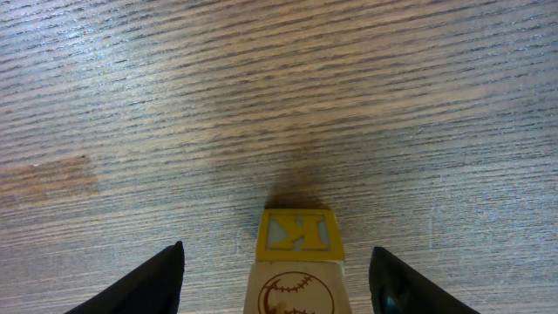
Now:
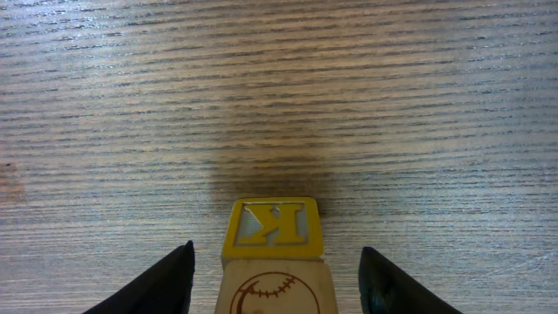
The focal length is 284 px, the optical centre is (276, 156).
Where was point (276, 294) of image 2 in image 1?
moved
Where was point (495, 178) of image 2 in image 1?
[553, 117]
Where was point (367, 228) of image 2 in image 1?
[424, 186]
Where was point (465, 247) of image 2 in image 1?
[527, 196]
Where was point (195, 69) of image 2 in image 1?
[249, 42]
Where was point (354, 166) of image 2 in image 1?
[406, 121]
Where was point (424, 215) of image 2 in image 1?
[481, 166]
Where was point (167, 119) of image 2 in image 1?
[225, 94]
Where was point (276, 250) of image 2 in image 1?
moved
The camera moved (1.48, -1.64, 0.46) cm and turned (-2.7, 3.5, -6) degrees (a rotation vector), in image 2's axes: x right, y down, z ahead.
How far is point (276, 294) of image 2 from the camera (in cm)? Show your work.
Same point in image 1: it moved, so can't triangulate
Estimated depth ≈ 6.7 cm
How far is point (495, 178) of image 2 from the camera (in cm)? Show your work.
Same point in image 1: (553, 117)
Lens distortion: small
Corrected for the turn = (553, 117) rotated by (2.7, -3.5, 6) degrees = (525, 133)
Disparity in y = 133 - 178 = -45 px
Pixels from centre = 133 - 156 = -23 px
Depth = (focal length · move down - pixels from centre · move ahead) / disparity = (284 · (-1.64) - (-23) · 0.46) / (-45) = (-465.76 - (-10.58)) / (-45) = -455.18 / (-45) = 10.1 cm
